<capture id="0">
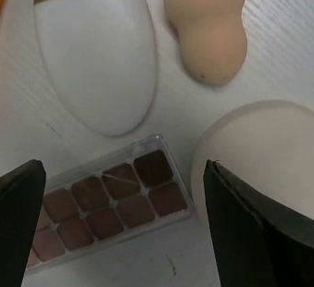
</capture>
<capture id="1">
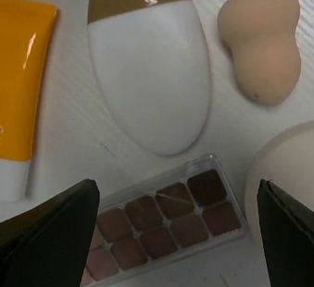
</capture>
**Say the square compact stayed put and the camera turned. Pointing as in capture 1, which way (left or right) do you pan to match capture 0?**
Right

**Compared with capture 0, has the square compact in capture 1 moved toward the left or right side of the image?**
Right

